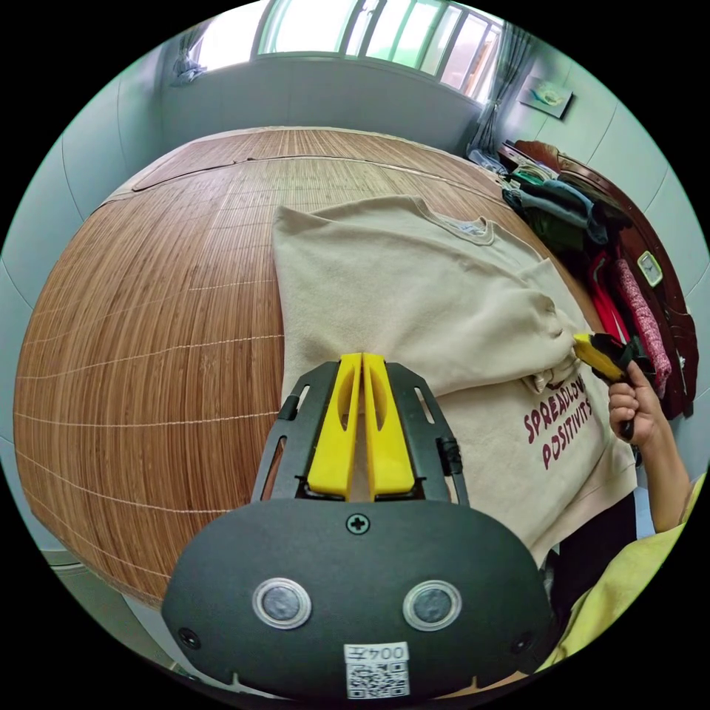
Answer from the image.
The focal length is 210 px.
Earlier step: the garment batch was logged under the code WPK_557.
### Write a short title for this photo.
Folding a sweatshirt with grippers

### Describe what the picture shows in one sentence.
A fisheye view past a black gripper with yellow jaws shows a beige sweatshirt lying on a bamboo mat while a person's hand holds a second yellow-tipped gripper against it.

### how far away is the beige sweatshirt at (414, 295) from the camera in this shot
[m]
0.217 m.

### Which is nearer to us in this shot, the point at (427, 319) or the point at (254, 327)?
The point at (254, 327).

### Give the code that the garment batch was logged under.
WPK_557

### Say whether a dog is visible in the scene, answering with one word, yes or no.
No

